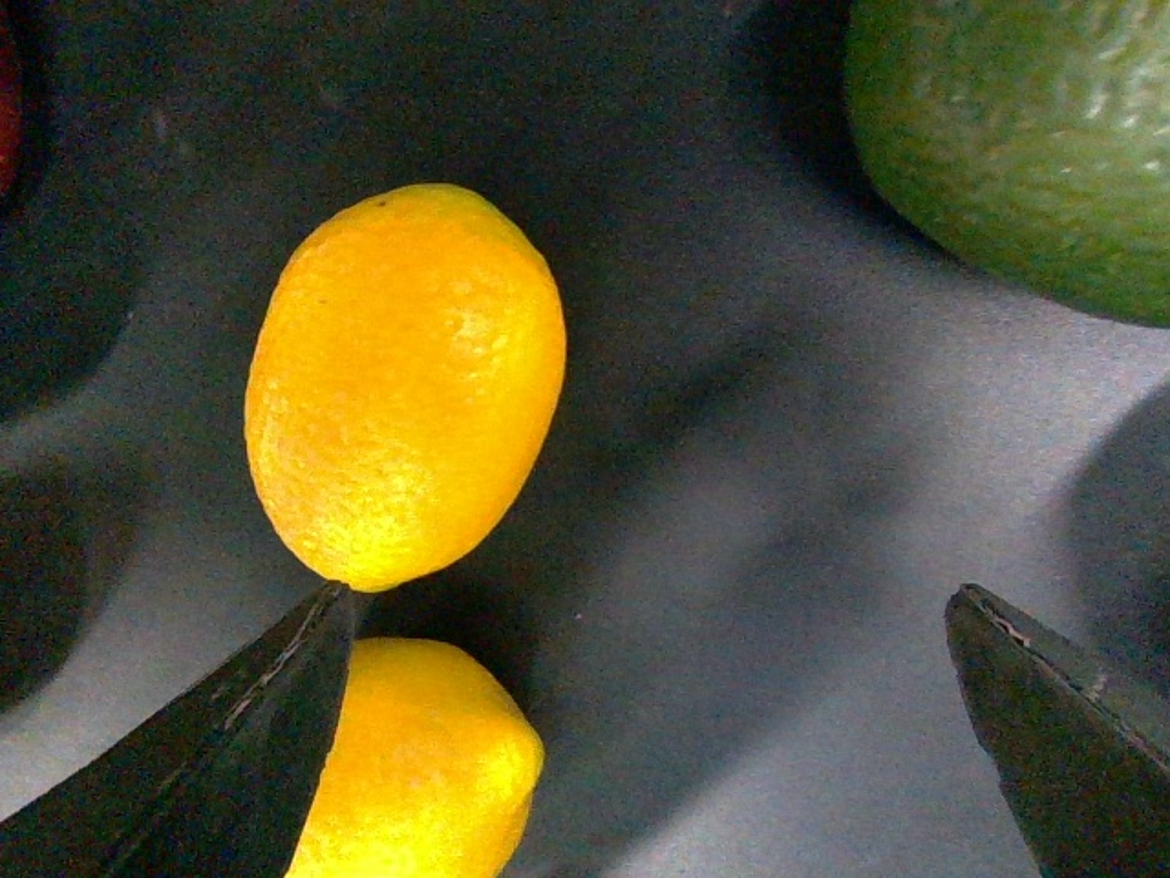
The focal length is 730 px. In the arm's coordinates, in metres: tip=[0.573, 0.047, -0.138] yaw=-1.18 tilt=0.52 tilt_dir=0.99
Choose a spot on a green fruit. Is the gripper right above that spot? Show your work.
Green fruit: pixel (1010, 119)
Where the gripper would land: (709, 520)
Error right in the picture ~ 0.043 m
Error up in the picture ~ 0.065 m
Picture right, in the arm's axes = (cos(yaw), sin(yaw)) = (cos(-1.18), sin(-1.18)) = (0.381, -0.925)
Picture up, in the arm's axes = (-sin(yaw), cos(yaw)) = (0.925, 0.381)
Move = error right * picture right + error up * picture up = 0.043 * (0.381, -0.925) + 0.065 * (0.925, 0.381) = (0.077, -0.015) m
Target = tip + move = (0.573, 0.047) + (0.077, -0.015) = (0.650, 0.032) m
Length of the move = sqrt(0.077**2 + (-0.015)**2) = 0.078 m
Lined up (within 0.02 m)? 0.078 >= 0.02, so no
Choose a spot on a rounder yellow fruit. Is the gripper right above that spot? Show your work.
Rounder yellow fruit: pixel (404, 383)
Where the gripper would land: (709, 520)
Error right in the picture ~ -0.044 m
Error up in the picture ~ 0.030 m
Picture right, in the arm's axes = (cos(yaw), sin(yaw)) = (cos(-1.18), sin(-1.18)) = (0.381, -0.925)
Picture up, in the arm's axes = (-sin(yaw), cos(yaw)) = (0.925, 0.381)
Move = error right * picture right + error up * picture up = -0.044 * (0.381, -0.925) + 0.030 * (0.925, 0.381) = (0.011, 0.052) m
Target = tip + move = (0.573, 0.047) + (0.011, 0.052) = (0.584, 0.099) m
Length of the move = sqrt(0.011**2 + 0.052**2) = 0.053 m
Lined up (within 0.02 m)? 0.053 >= 0.02, so no
